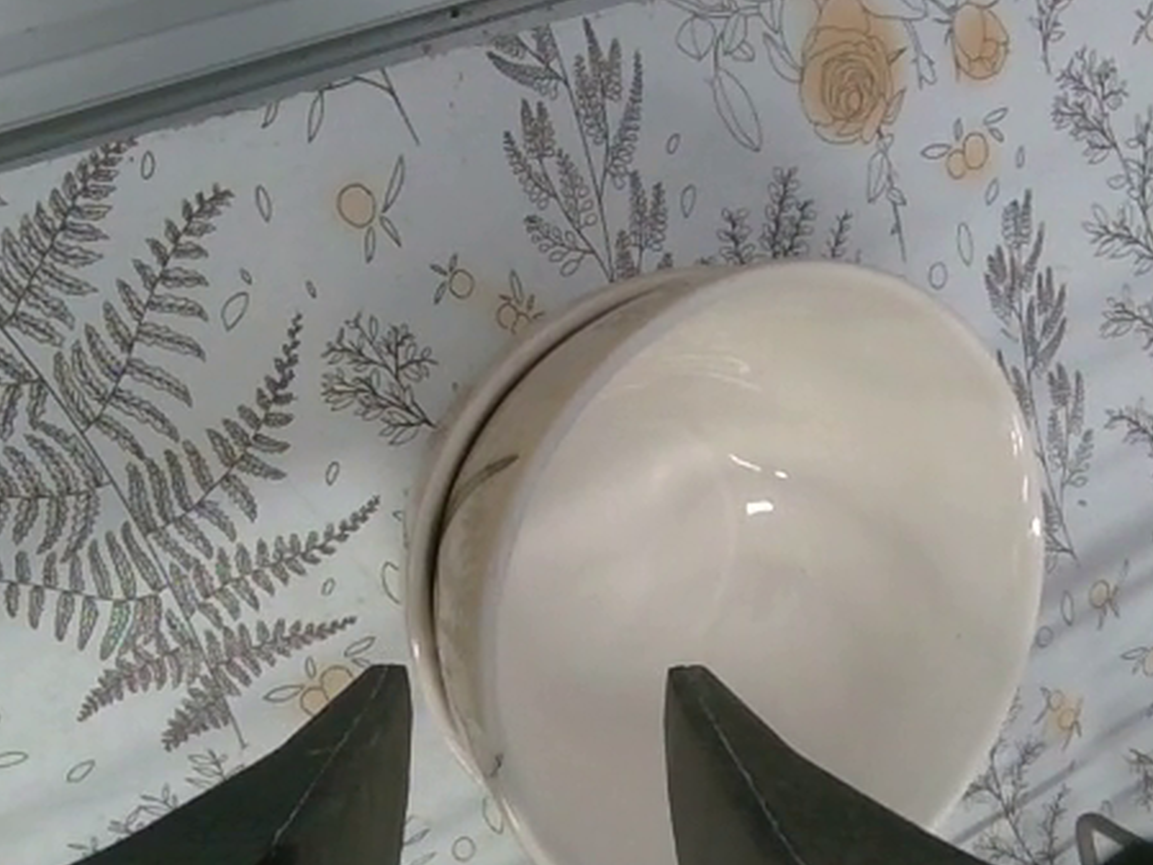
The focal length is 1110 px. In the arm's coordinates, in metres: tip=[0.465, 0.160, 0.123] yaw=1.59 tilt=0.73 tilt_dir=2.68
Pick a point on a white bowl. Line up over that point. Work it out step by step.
White bowl: at (740, 504)
Where the gripper would land: (484, 620)
Gap right in the image ≈ 0.076 m
Gap up in the image ≈ 0.003 m
Image right, in the arm's axes = (cos(yaw), sin(yaw)) = (cos(1.59), sin(1.59)) = (-0.019, 1.000)
Image up, in the arm's axes = (-sin(yaw), cos(yaw)) = (-1.000, -0.019)
Move = gap right × image right + gap up × image up = 0.076 × (-0.019, 1.000) + 0.003 × (-1.000, -0.019) = (-0.004, 0.076) m
Target = tip + move = (0.465, 0.160) + (-0.004, 0.076) = (0.461, 0.236) m
Length of the move = √((-0.004)² + 0.076²) = 0.076 m
Lined up already (within 0.02 m)? 0.076 ≥ 0.02, so no
